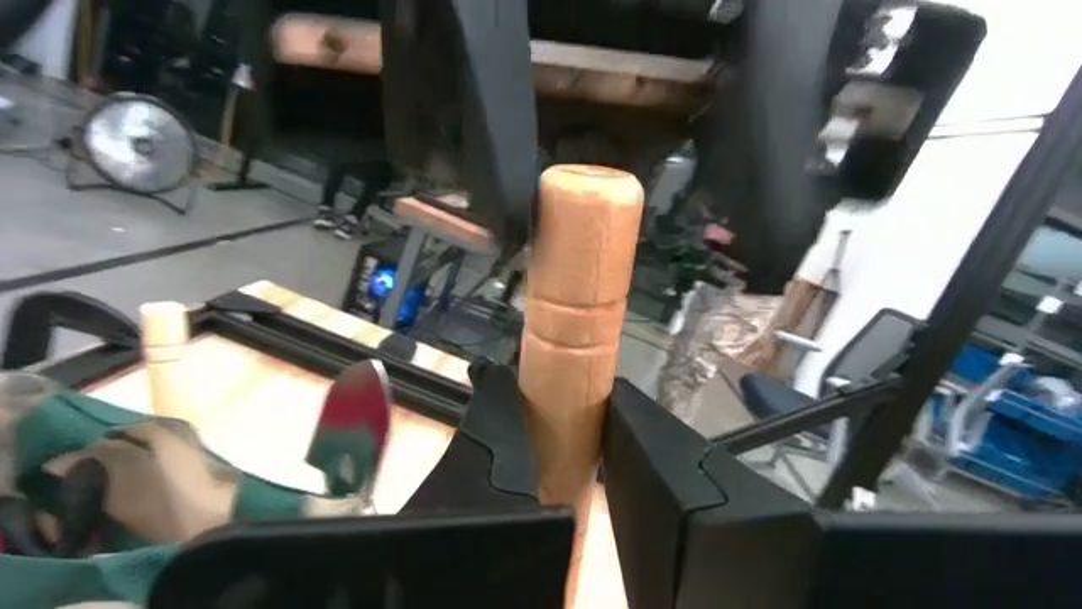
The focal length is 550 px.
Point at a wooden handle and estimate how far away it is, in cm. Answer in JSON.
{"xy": [592, 195], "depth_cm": 8.5}
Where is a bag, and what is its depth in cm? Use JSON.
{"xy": [178, 493], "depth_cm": 21.6}
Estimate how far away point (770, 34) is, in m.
0.10
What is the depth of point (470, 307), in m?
2.98
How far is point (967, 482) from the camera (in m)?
3.92
